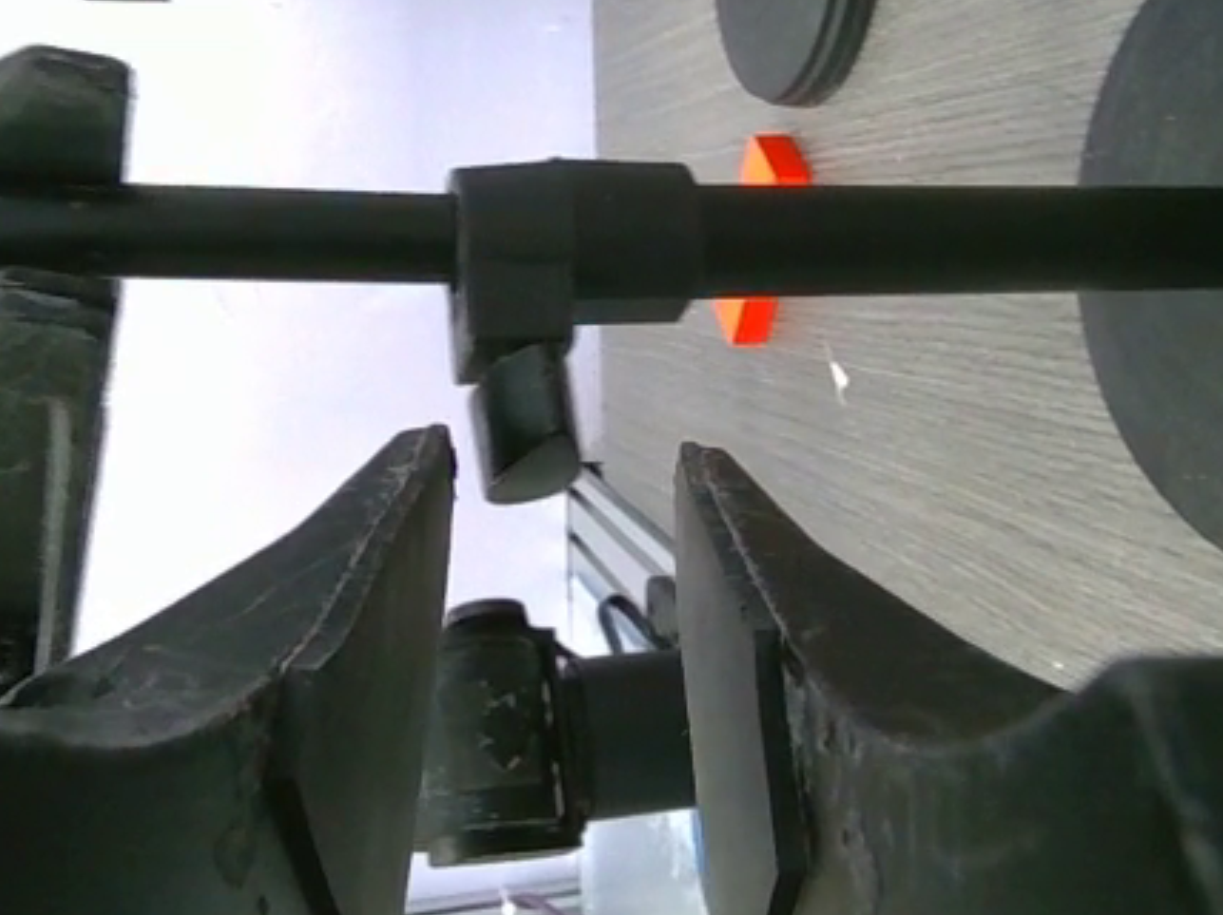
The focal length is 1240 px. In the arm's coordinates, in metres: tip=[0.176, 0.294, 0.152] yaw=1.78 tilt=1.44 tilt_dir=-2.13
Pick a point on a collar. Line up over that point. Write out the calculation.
Collar: pixel (577, 257)
Where the gripper would land: (554, 468)
Offset right in the picture: about -0.005 m
Offset up in the picture: about 0.026 m
Picture right, in the arm's axes = (cos(yaw), sin(yaw)) = (cos(1.78), sin(1.78)) = (-0.208, 0.978)
Picture up, in the arm's axes = (-sin(yaw), cos(yaw)) = (-0.978, -0.208)
Move = offset right * picture right + offset up * picture up = -0.005 * (-0.208, 0.978) + 0.026 * (-0.978, -0.208) = (-0.024, -0.010) m
Target = tip + move = (0.176, 0.294) + (-0.024, -0.010) = (0.152, 0.284) m
Length of the move = sqrt((-0.024)^2 + (-0.010)^2) = 0.026 m
Lined up to begin with (within 0.02 m)? 0.026 >= 0.02, so no
